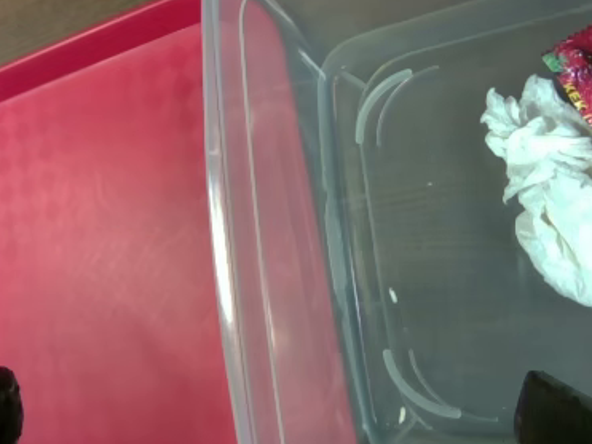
how far away is point (549, 166) from the camera in this shot
a. 0.18 m
b. 0.37 m
c. 0.75 m
-> a
Could you check if point (520, 101) is closer to the camera than 0.3 m?
a. Yes
b. No
-> a
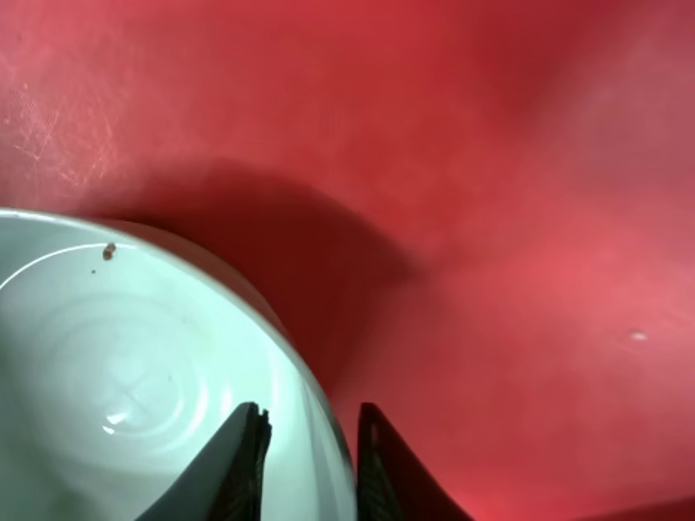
how far away is point (12, 256) from the camera in this shot
a. 0.38 m
b. 0.20 m
c. 0.11 m
-> c
Could you check if point (559, 42) is closer to the camera than 0.3 m?
a. No
b. Yes
-> b
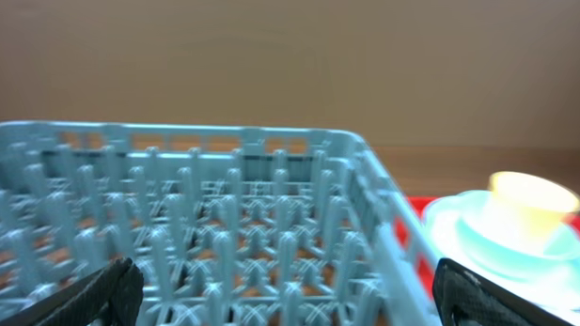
how far away is point (520, 196) from the camera in this shot
a. 0.67 m
b. 0.32 m
-> b
Could you check if point (527, 217) is closer to the camera than 0.6 m?
a. No
b. Yes
-> b
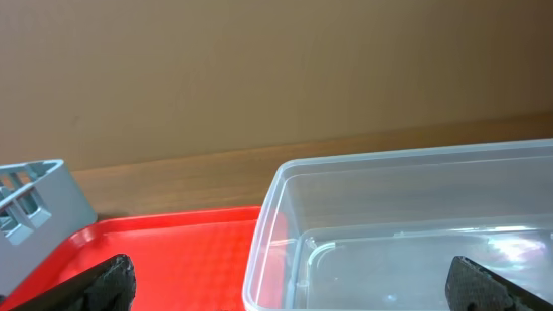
how far away is point (450, 235) from the camera in this shot
a. 0.33 m
b. 0.16 m
-> a
Could you check if point (29, 205) is closer to the camera than 0.2 m?
a. No
b. Yes
-> a
